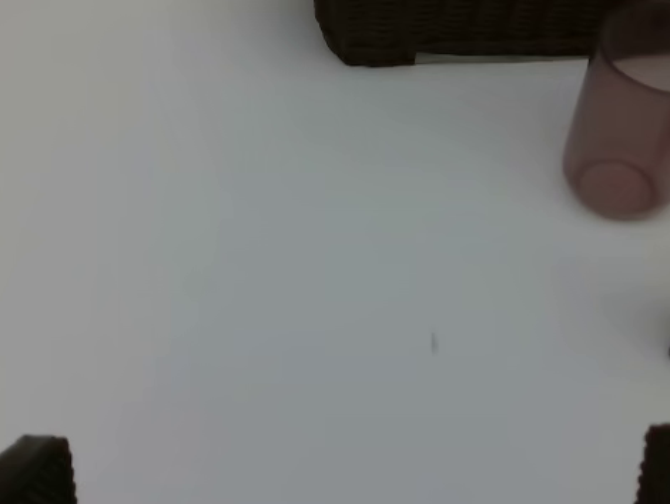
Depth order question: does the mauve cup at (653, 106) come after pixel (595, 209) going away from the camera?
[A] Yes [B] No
B

